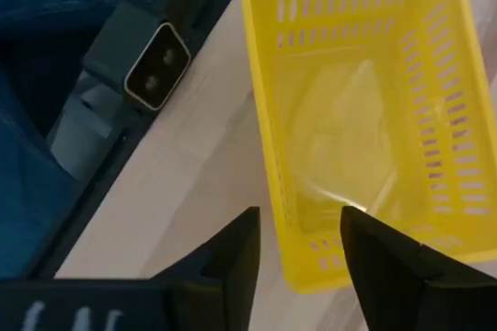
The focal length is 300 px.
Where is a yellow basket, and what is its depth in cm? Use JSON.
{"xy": [377, 120], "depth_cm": 19.8}
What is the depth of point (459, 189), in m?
0.163
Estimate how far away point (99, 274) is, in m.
0.189
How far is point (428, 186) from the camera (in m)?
0.189
